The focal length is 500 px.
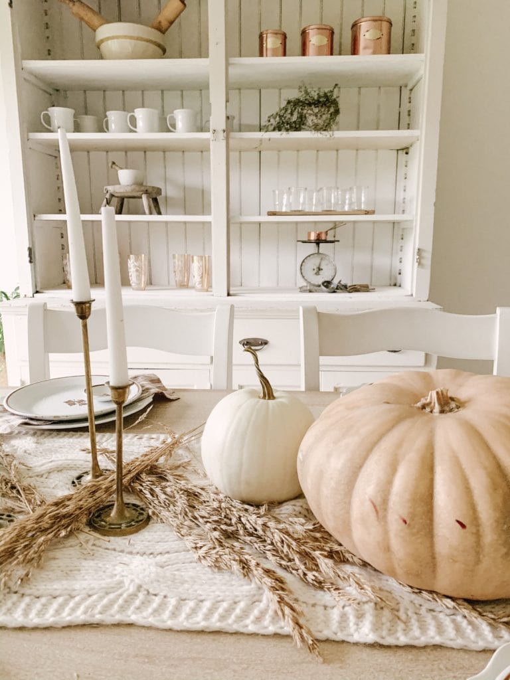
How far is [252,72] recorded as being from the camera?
1959 millimetres

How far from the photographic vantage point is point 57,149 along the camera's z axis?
7.46ft

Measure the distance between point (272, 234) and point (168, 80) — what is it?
2.55 feet

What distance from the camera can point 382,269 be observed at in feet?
7.60

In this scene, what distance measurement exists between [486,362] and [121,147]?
196cm

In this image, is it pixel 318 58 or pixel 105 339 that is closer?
pixel 105 339

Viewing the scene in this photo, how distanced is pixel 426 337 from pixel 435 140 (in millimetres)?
1061

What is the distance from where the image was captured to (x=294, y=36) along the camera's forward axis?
2164 mm

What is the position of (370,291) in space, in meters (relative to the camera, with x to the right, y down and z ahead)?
(0.49, -0.21, 2.11)

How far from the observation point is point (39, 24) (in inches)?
83.8

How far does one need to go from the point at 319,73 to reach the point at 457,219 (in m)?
0.90

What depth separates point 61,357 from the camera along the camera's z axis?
1996 mm

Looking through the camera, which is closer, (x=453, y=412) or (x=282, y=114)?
(x=453, y=412)

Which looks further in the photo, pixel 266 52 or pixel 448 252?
pixel 448 252

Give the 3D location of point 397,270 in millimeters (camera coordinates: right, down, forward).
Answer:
(661, -322, 2305)

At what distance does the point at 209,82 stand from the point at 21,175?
2.73 ft

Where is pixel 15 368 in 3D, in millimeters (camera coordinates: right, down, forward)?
(-970, 114, 2014)

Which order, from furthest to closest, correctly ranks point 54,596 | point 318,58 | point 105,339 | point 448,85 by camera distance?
point 448,85 → point 318,58 → point 105,339 → point 54,596

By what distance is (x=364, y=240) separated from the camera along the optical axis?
2293 millimetres

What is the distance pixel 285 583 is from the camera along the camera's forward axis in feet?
1.44

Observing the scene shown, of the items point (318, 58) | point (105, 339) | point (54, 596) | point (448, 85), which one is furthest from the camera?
point (448, 85)

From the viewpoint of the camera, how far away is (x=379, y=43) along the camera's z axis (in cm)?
189

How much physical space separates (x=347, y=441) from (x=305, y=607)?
14cm
